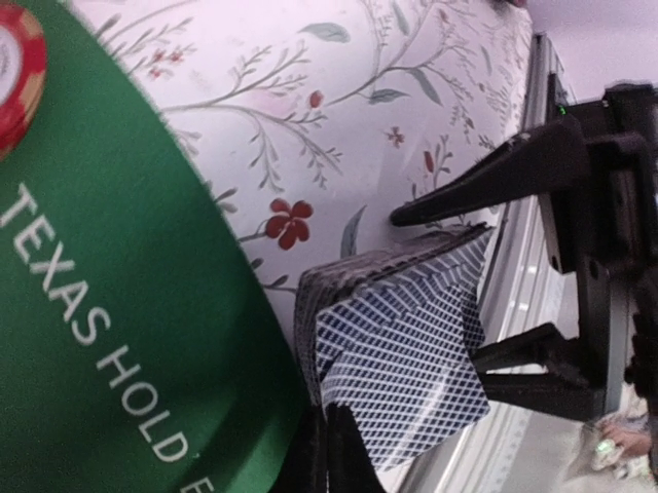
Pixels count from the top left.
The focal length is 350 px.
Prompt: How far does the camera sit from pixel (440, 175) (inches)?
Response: About 6.7 inches.

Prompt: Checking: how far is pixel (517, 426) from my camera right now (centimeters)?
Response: 24.0 centimeters, roughly.

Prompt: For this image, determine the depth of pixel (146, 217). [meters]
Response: Depth: 0.084 meters.

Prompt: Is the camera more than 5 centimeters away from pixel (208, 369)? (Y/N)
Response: Y

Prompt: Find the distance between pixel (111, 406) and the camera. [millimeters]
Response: Maybe 74 millimeters.

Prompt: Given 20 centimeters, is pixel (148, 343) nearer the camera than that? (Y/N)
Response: Y

